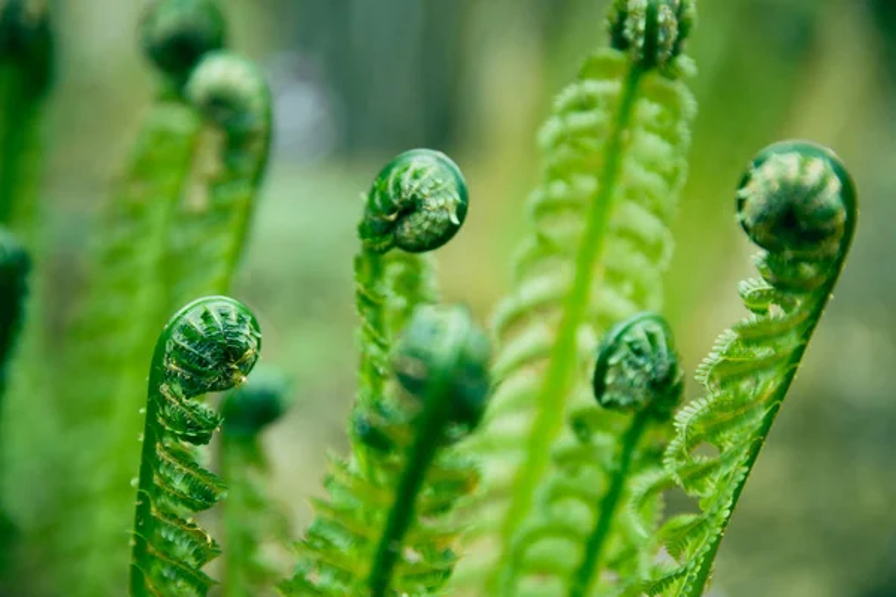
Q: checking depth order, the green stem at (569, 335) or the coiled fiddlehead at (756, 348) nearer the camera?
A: That would be the coiled fiddlehead.
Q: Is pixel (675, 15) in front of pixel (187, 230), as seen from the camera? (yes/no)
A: Yes.
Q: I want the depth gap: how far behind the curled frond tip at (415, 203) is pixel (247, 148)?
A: Something like 13.3 cm.
